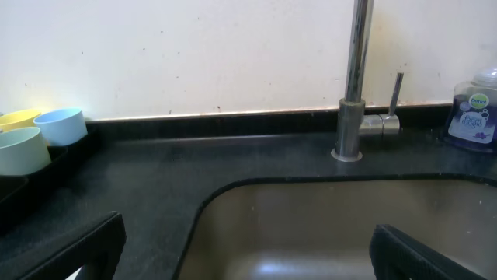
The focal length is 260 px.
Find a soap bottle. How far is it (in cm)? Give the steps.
Location: (470, 133)
Opposite edges: (470, 81), (470, 148)
Size in the image = 148 - 81 = 67 px
Actual size: about 11.3 cm
Depth = focal length * actual size / size in the image = 260 * 11.3 / 67 = 43.9 cm
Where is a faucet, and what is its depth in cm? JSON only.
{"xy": [358, 124], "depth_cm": 38.4}
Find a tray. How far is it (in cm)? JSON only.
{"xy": [26, 190], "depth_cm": 35.3}
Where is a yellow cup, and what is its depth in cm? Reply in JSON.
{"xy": [18, 120], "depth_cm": 48.8}
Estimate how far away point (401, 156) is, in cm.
40.8
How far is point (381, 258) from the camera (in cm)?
9.1
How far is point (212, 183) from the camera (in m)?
0.387
